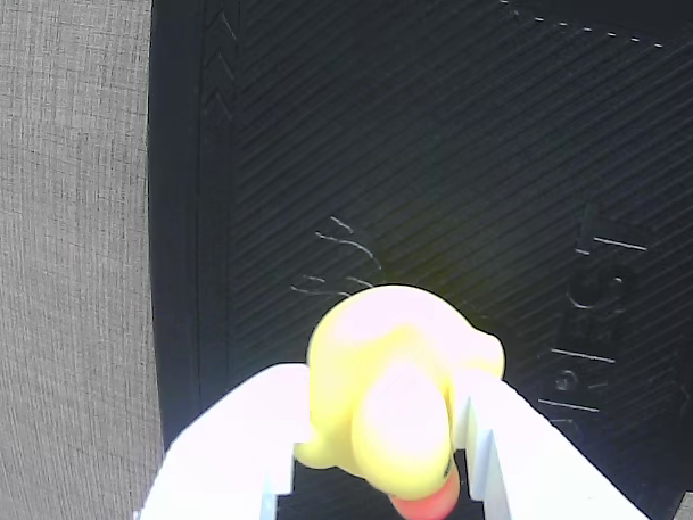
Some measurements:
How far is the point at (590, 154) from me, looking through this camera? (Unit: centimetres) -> 11 centimeters
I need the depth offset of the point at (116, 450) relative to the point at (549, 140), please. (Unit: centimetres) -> 7 centimeters
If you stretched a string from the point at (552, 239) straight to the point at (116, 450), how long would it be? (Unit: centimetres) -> 15 centimeters
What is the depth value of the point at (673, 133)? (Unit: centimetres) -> 10 centimeters
